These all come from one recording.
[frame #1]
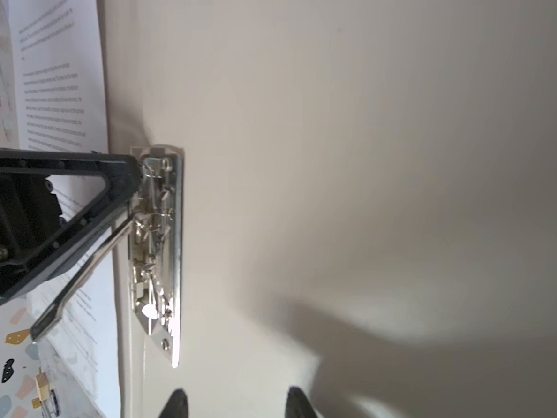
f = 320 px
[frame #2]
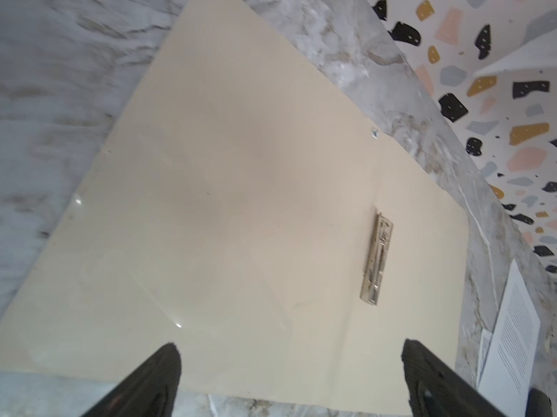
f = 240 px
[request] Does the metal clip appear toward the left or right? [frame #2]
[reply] right
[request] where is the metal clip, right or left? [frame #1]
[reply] left
